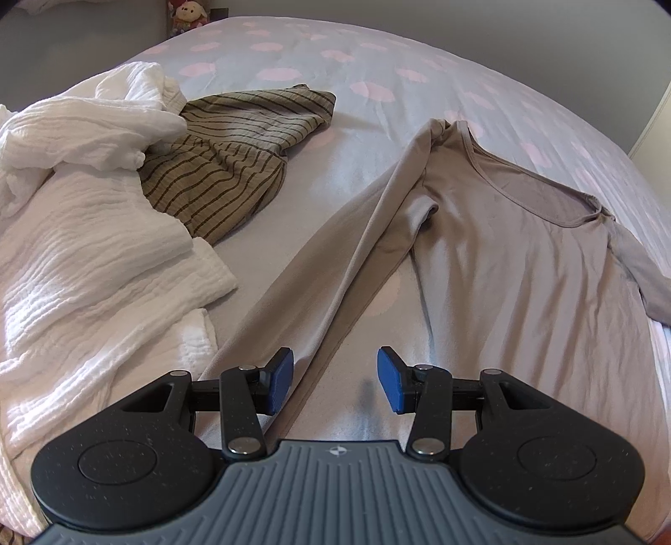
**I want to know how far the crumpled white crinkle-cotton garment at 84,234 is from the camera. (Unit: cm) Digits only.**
13.7

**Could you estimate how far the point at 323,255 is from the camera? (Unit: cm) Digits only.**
21.3

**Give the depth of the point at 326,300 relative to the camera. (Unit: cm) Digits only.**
20.4

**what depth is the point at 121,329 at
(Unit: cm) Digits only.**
14.4

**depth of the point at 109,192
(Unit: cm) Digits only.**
15.6

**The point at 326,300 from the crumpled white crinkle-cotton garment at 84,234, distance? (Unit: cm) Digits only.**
16.1

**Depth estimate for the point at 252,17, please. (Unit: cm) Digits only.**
75.6

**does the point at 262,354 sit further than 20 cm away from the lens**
No.

